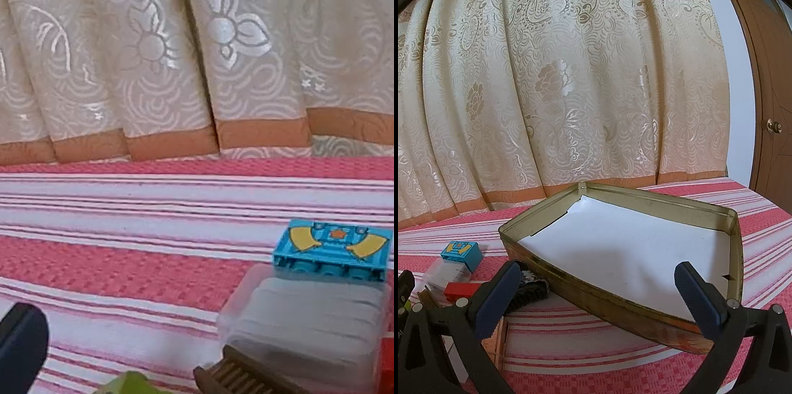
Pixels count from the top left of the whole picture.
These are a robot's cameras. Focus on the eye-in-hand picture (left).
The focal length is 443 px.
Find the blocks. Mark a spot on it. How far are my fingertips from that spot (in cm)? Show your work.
Where the fingertips would meet: pixel (228, 296), depth ≈ 13.1 cm
Blocks: pixel (333, 251), depth ≈ 23.3 cm
Forward = object depth - fingertip depth = 23.3 - 13.1 = 10.2 cm
Right of the fingertips ≈ 5.7 cm
Down from the fingertips ≈ 0.3 cm
Total distance = √(forward² + right² + down²) = √(10.2² + 5.7² + 0.3²) = 11.7 cm
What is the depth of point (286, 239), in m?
0.249
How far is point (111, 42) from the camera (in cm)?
39.6
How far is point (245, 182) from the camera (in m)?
0.389
